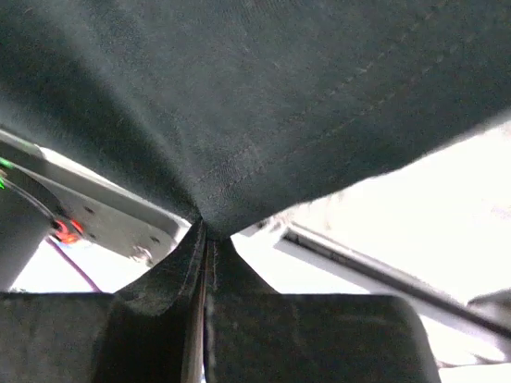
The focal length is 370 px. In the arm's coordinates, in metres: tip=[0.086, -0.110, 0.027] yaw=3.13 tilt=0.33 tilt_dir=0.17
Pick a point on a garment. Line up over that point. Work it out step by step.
Garment: at (224, 72)
Going straight down, the gripper lands at: (228, 181)
Offset right in the image ≈ -0.003 m
Offset up in the image ≈ 0.056 m
Image right, in the arm's axes = (cos(yaw), sin(yaw)) = (cos(3.13), sin(3.13)) = (-1.000, 0.012)
Image up, in the arm's axes = (-sin(yaw), cos(yaw)) = (-0.012, -1.000)
Move = offset right × image right + offset up × image up = -0.003 × (-1.000, 0.012) + 0.056 × (-0.012, -1.000) = (0.002, -0.056) m
New position = tip + move = (0.086, -0.110) + (0.002, -0.056) = (0.088, -0.166) m
Distance to move = √(0.002² + (-0.056)²) = 0.056 m
Lined up before the move (within 0.02 m)? 0.056 ≥ 0.02, so no
